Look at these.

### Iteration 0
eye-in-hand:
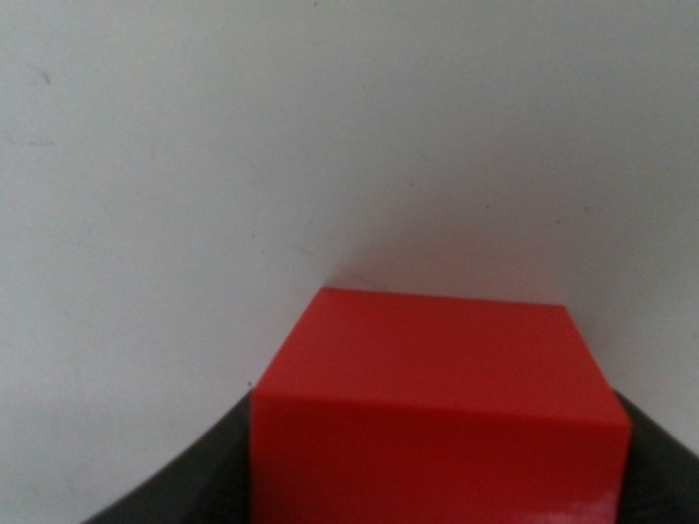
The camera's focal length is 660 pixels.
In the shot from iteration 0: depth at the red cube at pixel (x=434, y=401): 87 mm

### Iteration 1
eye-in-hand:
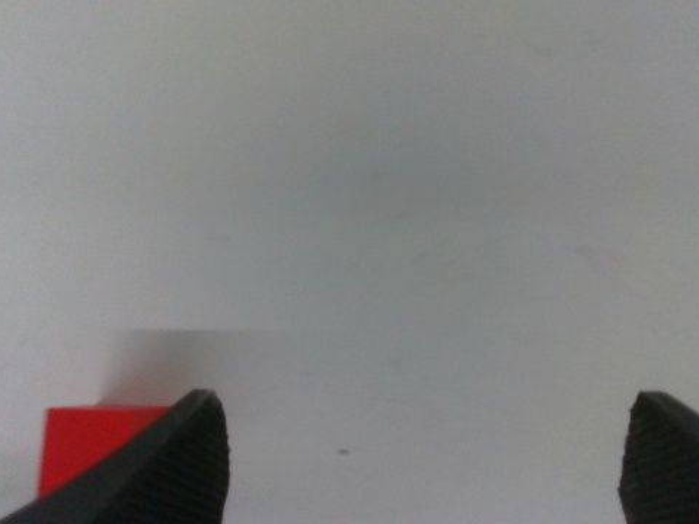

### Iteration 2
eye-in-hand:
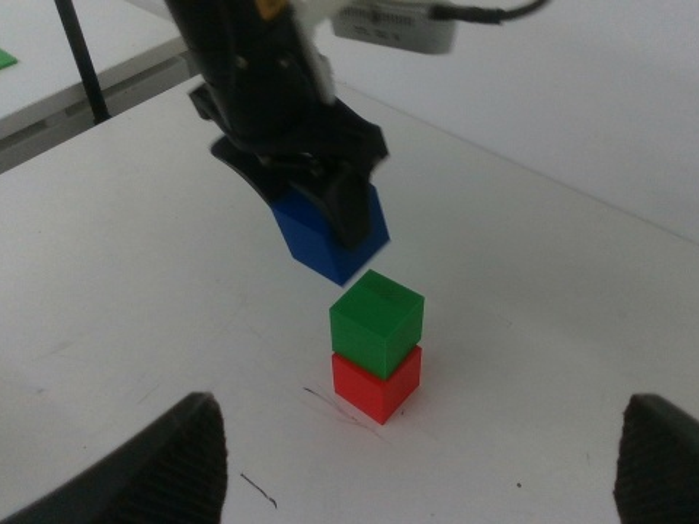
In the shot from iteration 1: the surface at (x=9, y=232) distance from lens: 465 mm
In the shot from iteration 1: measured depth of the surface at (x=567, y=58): 414 mm
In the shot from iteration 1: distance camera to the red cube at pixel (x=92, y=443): 354 mm
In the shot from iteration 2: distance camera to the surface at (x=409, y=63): 780 mm
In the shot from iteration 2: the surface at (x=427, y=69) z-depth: 767 mm
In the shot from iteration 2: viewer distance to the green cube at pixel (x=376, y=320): 448 mm
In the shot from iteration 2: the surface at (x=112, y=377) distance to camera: 553 mm
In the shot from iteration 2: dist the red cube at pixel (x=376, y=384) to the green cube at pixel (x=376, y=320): 58 mm
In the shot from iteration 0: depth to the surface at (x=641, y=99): 117 mm
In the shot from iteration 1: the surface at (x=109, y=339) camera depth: 436 mm
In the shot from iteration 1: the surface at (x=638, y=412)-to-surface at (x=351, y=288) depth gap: 299 mm
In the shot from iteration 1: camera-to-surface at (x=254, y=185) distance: 437 mm
